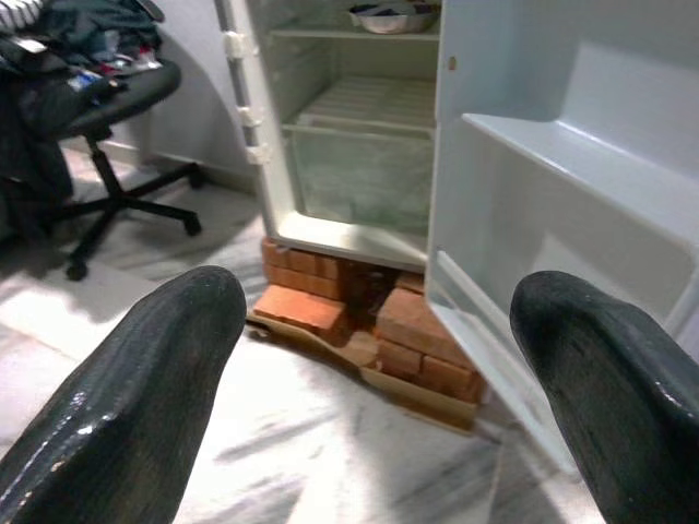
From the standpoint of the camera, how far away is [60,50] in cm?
108.6

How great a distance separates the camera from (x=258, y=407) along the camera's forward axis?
942 millimetres

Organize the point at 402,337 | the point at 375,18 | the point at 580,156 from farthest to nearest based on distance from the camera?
1. the point at 402,337
2. the point at 375,18
3. the point at 580,156

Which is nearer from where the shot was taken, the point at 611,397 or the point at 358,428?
the point at 611,397

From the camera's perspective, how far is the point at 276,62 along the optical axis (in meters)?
0.83

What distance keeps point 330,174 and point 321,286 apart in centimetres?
27.4

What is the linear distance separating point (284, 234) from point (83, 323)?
2.070ft

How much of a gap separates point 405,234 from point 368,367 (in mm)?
295

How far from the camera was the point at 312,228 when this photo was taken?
0.99 metres

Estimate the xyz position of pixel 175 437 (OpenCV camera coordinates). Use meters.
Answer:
(-0.028, 0.027, 0.069)

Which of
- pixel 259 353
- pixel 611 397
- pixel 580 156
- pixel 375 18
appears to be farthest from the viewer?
pixel 259 353

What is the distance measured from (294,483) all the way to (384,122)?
2.276ft

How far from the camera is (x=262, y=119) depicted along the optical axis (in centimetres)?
83.8

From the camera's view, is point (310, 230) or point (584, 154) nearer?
point (584, 154)

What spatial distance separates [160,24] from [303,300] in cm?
97.4

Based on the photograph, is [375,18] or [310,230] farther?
[310,230]

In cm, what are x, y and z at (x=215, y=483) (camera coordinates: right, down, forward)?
(-25.7, 41.5, 83.1)

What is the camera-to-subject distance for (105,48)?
1.15 m

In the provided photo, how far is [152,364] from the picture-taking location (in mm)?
64

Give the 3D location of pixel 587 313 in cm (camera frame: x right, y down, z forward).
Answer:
(3.9, 0.9, 7.4)

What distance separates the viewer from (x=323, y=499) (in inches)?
31.45

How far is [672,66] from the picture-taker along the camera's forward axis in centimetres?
35.9

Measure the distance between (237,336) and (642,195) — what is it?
15.83 inches
